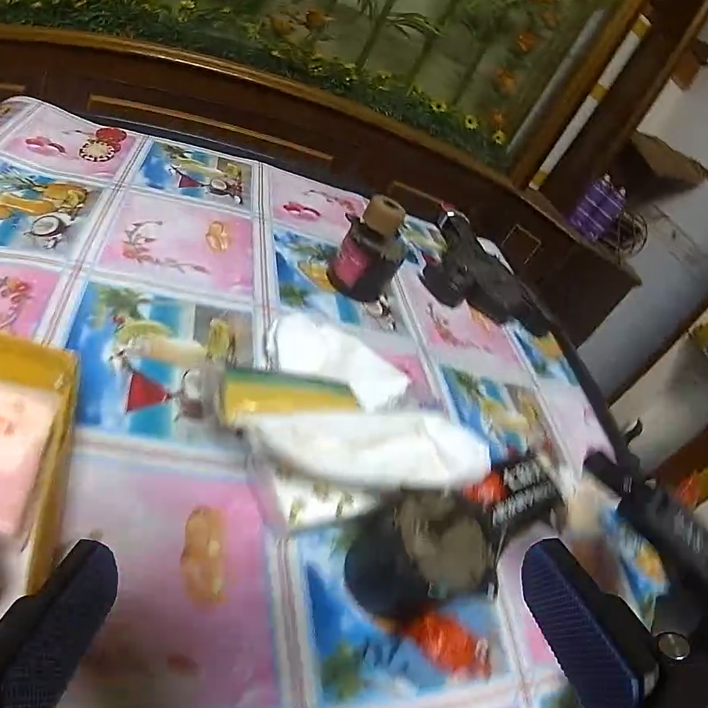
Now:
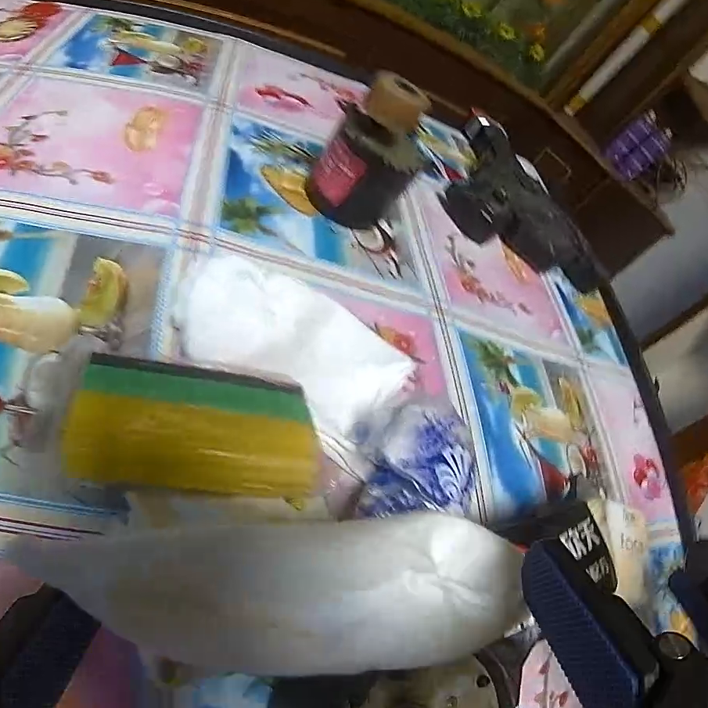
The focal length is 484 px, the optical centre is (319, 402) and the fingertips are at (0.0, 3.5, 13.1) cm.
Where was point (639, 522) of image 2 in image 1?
[590, 484]
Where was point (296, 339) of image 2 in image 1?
[341, 362]
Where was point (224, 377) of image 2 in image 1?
[307, 380]
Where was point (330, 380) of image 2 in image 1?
[362, 386]
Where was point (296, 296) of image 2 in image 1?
[338, 338]
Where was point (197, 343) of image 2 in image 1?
[286, 363]
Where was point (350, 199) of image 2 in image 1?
[359, 282]
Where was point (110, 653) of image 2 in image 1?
[249, 528]
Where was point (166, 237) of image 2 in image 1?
[249, 307]
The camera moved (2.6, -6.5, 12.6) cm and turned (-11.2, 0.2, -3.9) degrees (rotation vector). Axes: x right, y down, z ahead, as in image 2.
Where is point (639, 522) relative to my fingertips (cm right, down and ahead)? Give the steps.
Match in image 1: (590, 484)
Lens distortion: noticeable, but triangulation still works here
With the camera's turn undone = (590, 484) rotated by (11.2, -0.2, 3.9) degrees = (580, 406)
Disparity in y = 406 - 522 = -116 px
Pixels from centre = 406 - 402 = 4 px
Depth = (focal length * move down - pixels from centre * move ahead) / disparity = (484 * (-6.5) - 4 * 12.6) / (-116) = (-3146 - 50.4) / (-116) = -3196.4 / (-116) = 27.6 cm
Right of the camera ≈ 22.3 cm
Down from the camera ≈ 8.4 cm
Offset = (right, down, depth) - fingertips = (22.3, 8.4, 27.6) - (0.0, 3.5, 13.1) = (22.3, 4.9, 14.5) cm
Between the fingers? no
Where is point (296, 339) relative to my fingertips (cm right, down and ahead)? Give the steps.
Match in image 1: (341, 362)
Lens distortion: small
With the camera's turn undone = (341, 362) rotated by (11.2, -0.2, 3.9) degrees = (346, 266)
Disparity in y = 266 - 339 = -73 px
Pixels from centre = 266 - 402 = -136 px
Depth = (focal length * move down - pixels from centre * move ahead) / disparity = (484 * (-6.5) - (-136) * 12.6) / (-73) = (-3146 - (-1713.6)) / (-73) = -1432.4 / (-73) = 19.6 cm
Right of the camera = (x - centre x) * depth / focal length = (296 - 319) * 19.6 / 484 = -0.9 cm
Down from the camera = (y - centre y) * depth / focal length = (339 - 402) * 19.6 / 484 = -2.6 cm
Offset = (right, down, depth) - fingertips = (-0.9, -2.6, 19.6) - (0.0, 3.5, 13.1) = (-0.9, -6.1, 6.5) cm
Between the fingers? no
